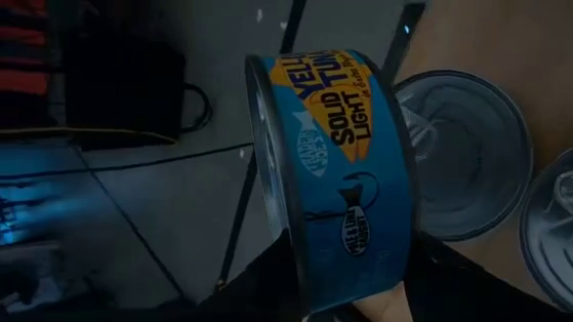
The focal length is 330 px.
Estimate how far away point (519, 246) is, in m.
0.18
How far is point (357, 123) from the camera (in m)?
0.09
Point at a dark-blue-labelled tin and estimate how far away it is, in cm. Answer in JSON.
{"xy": [335, 157], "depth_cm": 8.5}
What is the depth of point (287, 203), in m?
0.08
